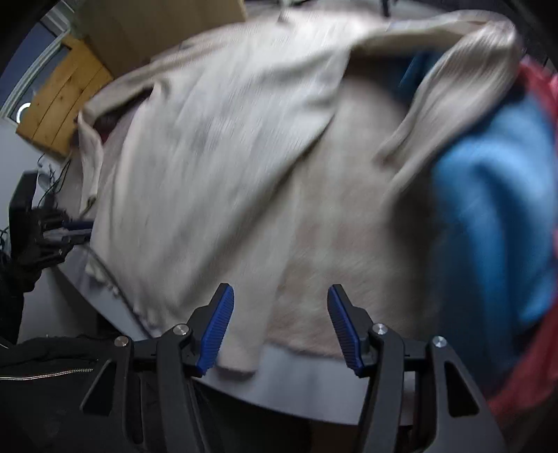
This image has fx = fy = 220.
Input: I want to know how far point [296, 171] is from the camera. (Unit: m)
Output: Point [296, 171] sits about 0.205 metres away.
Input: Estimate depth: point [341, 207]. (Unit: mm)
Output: It's about 186 millimetres away.
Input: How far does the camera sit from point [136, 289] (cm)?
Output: Its depth is about 22.1 centimetres.
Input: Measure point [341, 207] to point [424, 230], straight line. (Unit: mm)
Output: I get 81 millimetres.
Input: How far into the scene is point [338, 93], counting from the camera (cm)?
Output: Maybe 21.8 centimetres.
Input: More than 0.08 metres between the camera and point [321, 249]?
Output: Yes.
